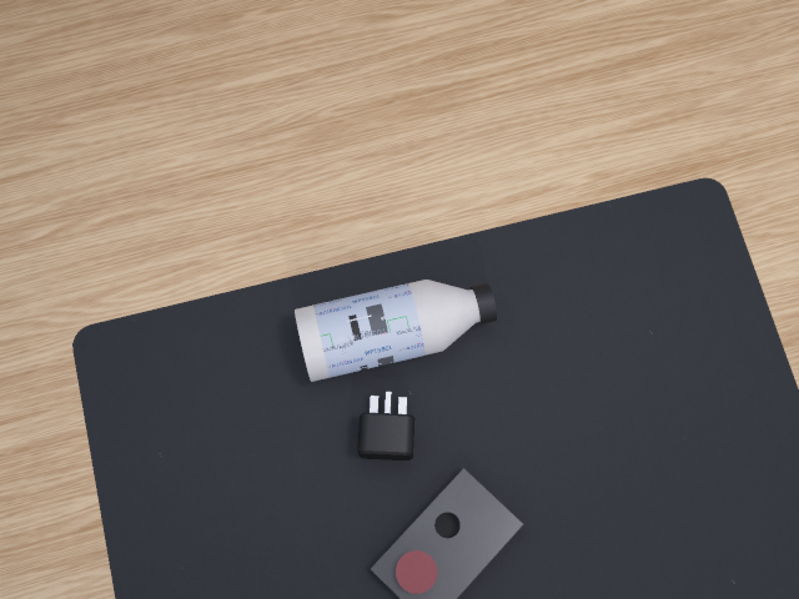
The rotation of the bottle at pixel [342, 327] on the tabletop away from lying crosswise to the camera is 13 deg.
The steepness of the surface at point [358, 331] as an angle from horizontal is 12 deg.
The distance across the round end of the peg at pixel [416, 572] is 3 centimetres.
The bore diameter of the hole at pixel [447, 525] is 2 centimetres.
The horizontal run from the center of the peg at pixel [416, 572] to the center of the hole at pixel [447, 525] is 4 centimetres.
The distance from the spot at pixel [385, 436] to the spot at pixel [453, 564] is 11 centimetres.
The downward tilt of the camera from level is 74 deg.
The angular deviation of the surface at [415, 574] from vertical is 90 deg.
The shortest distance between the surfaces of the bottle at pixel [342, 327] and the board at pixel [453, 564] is 9 centimetres.
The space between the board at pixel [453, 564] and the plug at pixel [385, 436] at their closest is 3 centimetres.
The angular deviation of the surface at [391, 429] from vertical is 90 deg.
